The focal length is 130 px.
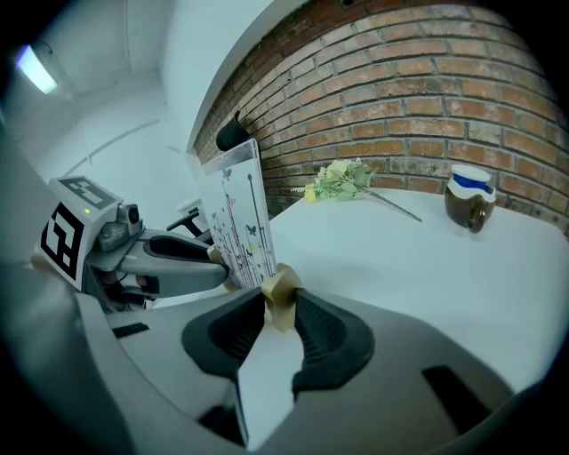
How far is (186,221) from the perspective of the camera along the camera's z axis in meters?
0.797

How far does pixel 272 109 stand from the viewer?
52.7 cm

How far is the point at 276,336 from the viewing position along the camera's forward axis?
4.54 inches

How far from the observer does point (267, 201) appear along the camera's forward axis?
99.2 centimetres

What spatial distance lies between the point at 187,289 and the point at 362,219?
11.02 inches

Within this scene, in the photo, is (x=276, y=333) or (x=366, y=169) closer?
(x=276, y=333)

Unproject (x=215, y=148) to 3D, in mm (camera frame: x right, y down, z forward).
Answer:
(-686, -756, 1163)

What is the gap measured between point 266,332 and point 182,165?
8.053ft

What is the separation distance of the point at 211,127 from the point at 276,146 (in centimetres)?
88.6

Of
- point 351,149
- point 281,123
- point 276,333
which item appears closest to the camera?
point 276,333

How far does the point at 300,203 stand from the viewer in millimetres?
374

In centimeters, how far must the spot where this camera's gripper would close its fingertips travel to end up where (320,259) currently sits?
10.2

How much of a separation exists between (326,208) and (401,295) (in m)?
0.233

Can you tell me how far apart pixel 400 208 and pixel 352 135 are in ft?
1.054

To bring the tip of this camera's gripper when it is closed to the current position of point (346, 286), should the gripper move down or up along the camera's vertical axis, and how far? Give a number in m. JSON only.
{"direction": "down", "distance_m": 0.020}

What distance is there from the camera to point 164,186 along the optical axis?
158.9 cm

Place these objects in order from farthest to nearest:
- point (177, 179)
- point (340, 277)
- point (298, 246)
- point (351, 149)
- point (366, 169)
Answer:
point (177, 179) > point (351, 149) > point (366, 169) > point (298, 246) > point (340, 277)

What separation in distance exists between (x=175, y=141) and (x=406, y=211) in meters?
2.649

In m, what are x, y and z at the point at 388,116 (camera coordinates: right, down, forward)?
(0.305, -0.314, 0.270)

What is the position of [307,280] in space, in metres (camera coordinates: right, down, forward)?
(0.030, 0.073, 0.166)

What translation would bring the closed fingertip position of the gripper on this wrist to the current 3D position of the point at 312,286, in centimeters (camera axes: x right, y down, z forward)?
(4.2, 2.5, 4.9)

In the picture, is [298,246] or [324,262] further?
[298,246]

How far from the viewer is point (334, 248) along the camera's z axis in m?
0.198

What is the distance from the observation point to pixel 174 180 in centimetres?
168.3

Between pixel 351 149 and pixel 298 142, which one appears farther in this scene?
pixel 298 142

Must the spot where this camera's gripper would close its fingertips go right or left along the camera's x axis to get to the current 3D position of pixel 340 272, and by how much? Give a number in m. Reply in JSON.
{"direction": "right", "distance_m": 0.080}

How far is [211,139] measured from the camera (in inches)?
44.64
